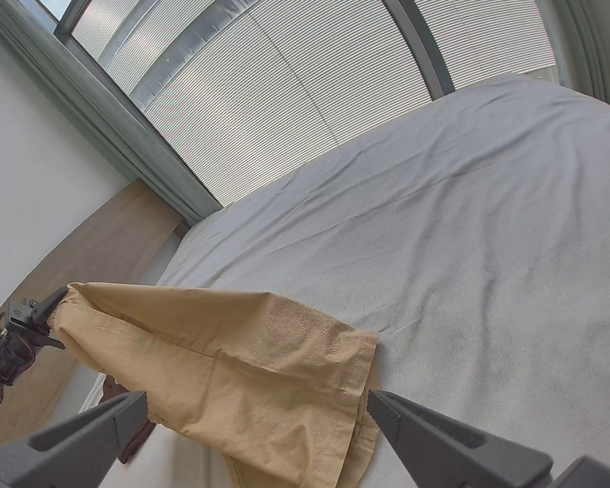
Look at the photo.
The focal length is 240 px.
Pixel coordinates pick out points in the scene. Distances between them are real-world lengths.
[request] How far is pixel (362,95) away from pixel (156,358)?
[reply] The distance separating pixel (362,95) and pixel (156,358) is roughly 1.335 metres.
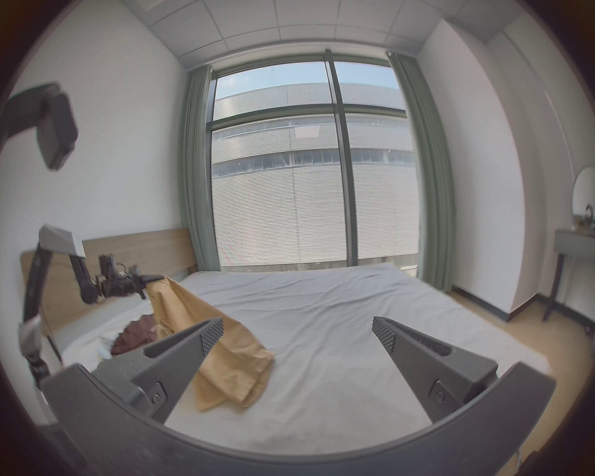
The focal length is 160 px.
[request] How far is pixel (342,240) away from pixel (429,143)?
[reply] The distance separating pixel (342,240) and pixel (429,143) is roughly 1.358 metres.
